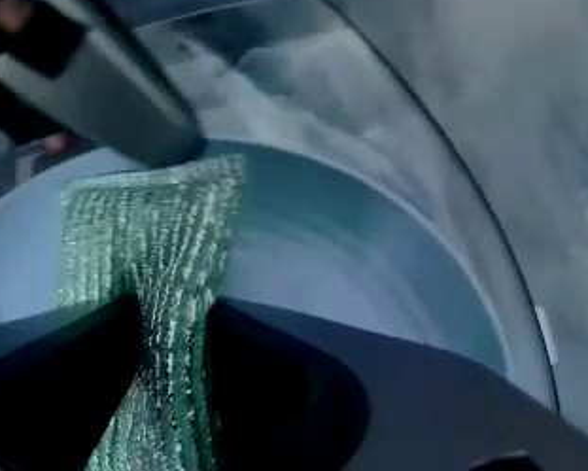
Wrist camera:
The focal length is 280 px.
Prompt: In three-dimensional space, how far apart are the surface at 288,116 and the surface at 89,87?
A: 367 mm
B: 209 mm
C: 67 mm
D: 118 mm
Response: D

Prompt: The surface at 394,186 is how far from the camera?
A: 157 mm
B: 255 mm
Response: A

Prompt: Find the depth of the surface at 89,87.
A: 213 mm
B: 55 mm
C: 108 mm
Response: B

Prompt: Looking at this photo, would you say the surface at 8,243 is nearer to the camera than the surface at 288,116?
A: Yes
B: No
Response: A

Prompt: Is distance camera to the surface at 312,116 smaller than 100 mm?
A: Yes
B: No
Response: B

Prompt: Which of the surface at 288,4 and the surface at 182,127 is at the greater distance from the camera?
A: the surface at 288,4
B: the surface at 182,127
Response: A

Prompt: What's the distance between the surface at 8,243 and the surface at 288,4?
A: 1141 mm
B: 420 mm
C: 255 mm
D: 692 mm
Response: C

